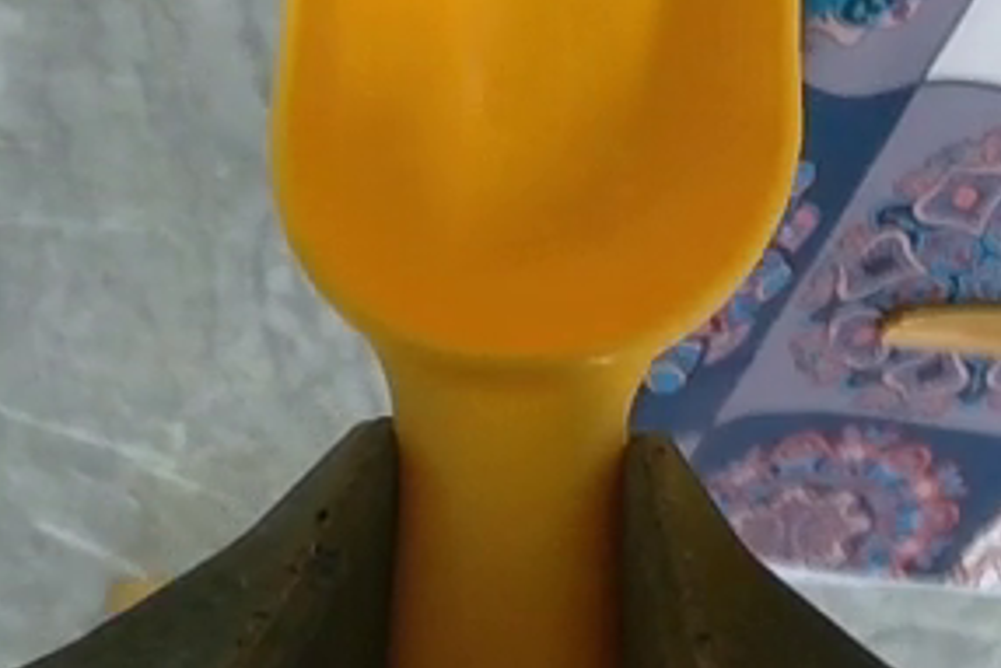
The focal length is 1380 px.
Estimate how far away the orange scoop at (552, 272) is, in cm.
13.1
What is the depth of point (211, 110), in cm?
29.3
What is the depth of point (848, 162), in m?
0.307
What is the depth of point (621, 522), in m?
0.095
